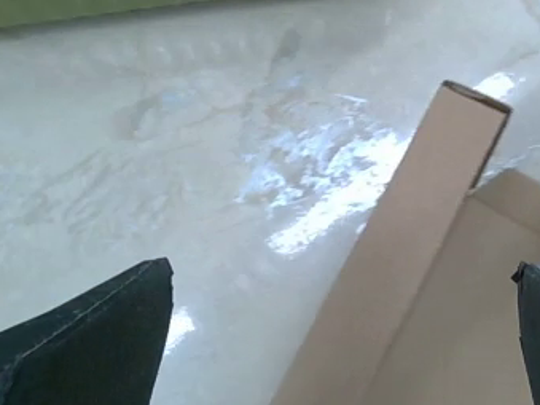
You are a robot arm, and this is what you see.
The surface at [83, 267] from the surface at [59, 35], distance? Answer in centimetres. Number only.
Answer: 14.7
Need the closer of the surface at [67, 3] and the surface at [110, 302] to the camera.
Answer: surface at [110, 302]
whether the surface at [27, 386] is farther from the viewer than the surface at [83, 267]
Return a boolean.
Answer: False
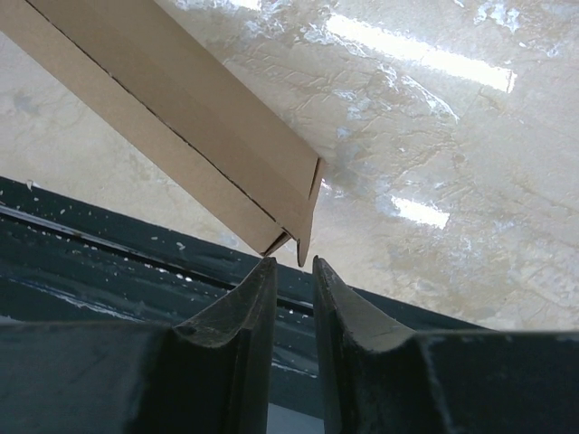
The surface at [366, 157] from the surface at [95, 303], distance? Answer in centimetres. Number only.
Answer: 29.1
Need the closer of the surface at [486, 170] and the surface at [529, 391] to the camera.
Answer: surface at [529, 391]
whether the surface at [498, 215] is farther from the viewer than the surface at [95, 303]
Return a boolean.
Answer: False
